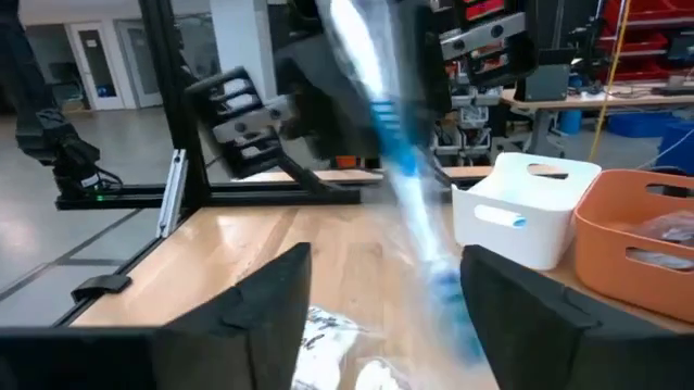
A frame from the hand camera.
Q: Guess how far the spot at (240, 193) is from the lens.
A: ~631 millimetres.
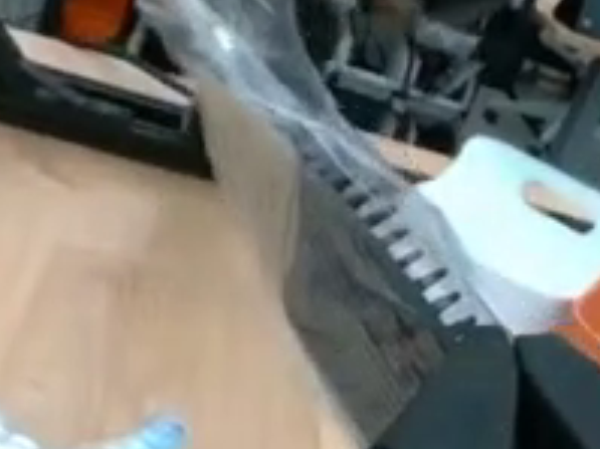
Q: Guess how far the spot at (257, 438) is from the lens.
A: ~431 millimetres.
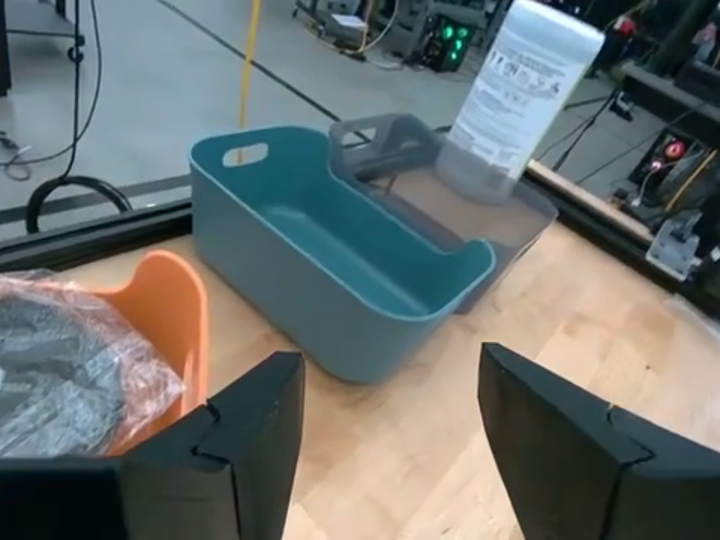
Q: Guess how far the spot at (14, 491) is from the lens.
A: ~35 millimetres.
